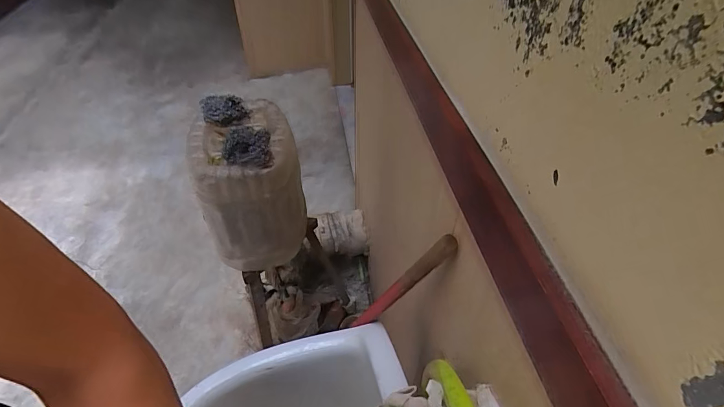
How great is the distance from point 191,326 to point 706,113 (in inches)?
54.90

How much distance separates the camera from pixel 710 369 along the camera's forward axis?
16.5cm

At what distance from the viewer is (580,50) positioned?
0.224 m

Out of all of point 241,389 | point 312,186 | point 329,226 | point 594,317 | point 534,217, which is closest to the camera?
point 594,317

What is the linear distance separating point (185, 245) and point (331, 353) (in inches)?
40.31

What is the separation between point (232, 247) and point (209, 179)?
17.8 cm

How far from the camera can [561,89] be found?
247 mm

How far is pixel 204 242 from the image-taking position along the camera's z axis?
142.8 centimetres

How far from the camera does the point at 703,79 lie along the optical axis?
156 mm

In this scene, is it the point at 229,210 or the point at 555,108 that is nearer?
the point at 555,108

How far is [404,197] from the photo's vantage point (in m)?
1.780

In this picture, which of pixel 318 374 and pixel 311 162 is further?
pixel 311 162

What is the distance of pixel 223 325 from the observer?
1250 millimetres

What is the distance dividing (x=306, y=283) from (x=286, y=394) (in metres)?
0.629

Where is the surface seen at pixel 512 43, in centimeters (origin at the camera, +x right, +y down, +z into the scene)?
(11.3, -12.0, 29.5)

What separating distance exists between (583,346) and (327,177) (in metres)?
1.427

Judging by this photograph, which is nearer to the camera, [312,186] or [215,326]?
[215,326]

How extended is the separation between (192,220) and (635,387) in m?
1.508

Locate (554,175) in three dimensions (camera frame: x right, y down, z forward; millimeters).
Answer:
(128, -18, 261)

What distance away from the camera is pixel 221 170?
24.31 inches

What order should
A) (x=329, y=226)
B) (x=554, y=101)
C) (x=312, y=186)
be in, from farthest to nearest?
(x=312, y=186)
(x=329, y=226)
(x=554, y=101)

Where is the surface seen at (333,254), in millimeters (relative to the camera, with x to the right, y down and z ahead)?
(-91, 160, 1234)

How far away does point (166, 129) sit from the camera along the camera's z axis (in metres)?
1.815
